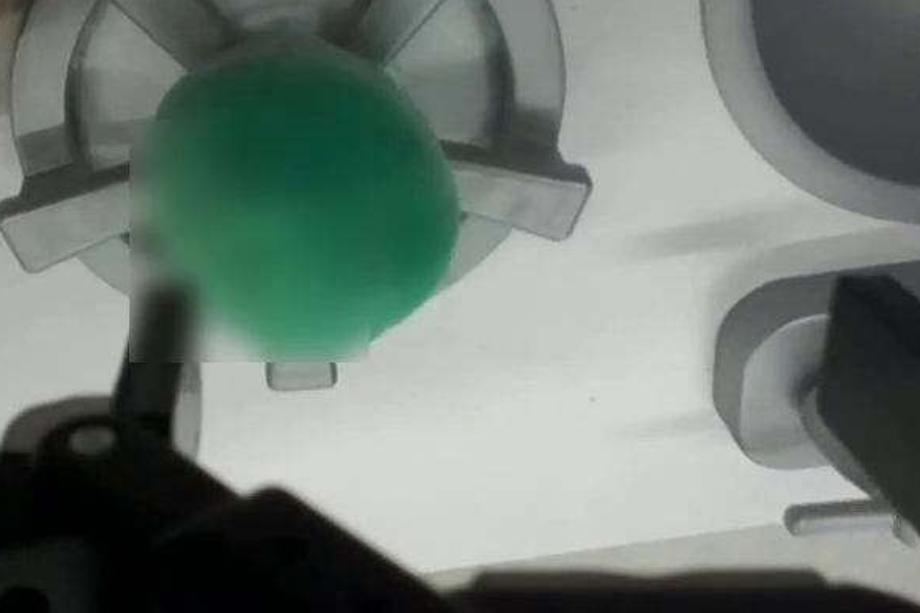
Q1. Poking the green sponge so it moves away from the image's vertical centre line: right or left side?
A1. Right

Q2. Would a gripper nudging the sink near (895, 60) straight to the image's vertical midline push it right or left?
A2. Left

